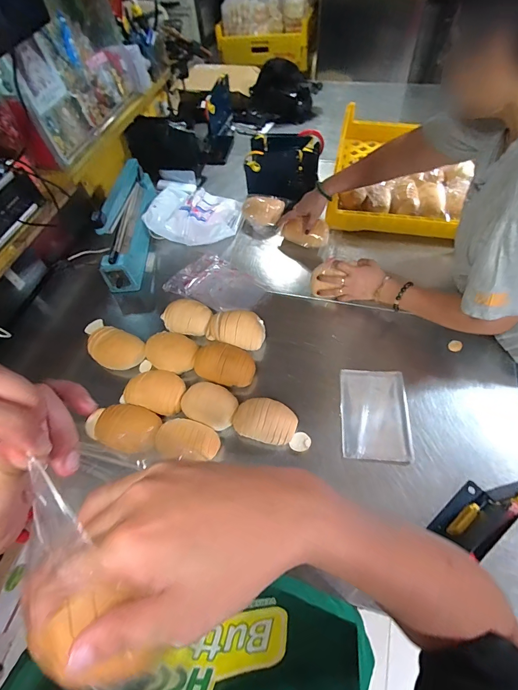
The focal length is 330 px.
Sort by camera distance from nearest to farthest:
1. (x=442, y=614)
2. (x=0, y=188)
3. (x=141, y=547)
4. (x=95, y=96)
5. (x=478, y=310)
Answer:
1. (x=141, y=547)
2. (x=442, y=614)
3. (x=478, y=310)
4. (x=0, y=188)
5. (x=95, y=96)

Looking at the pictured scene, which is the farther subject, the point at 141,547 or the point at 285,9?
the point at 285,9

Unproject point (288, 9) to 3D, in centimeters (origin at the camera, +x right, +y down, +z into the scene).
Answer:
(15.0, -173.1, 171.9)

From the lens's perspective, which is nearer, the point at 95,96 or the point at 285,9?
the point at 95,96

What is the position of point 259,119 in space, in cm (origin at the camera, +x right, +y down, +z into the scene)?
(0.1, -82.5, 122.0)

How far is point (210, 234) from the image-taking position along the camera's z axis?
3.096ft

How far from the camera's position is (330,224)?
91.5 centimetres

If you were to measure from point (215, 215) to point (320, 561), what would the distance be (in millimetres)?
952

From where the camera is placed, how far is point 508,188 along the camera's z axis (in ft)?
1.608

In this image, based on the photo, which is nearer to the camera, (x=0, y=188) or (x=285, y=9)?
(x=0, y=188)

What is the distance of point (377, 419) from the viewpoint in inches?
26.29

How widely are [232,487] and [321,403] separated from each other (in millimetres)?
550

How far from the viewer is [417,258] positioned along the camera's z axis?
0.875 metres

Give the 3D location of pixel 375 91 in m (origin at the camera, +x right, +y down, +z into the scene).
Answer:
(0.459, -0.997, 1.312)

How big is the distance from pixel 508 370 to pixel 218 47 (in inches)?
80.34

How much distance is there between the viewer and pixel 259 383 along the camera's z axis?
0.751 m

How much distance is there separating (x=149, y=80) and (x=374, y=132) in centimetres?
72.1

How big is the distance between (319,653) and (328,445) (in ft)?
1.345

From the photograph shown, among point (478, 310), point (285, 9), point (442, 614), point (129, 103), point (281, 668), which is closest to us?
point (442, 614)

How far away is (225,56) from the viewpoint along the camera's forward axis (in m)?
1.743

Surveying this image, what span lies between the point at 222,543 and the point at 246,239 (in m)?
0.909

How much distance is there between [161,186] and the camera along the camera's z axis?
1043 mm

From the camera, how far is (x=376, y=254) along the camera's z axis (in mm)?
892
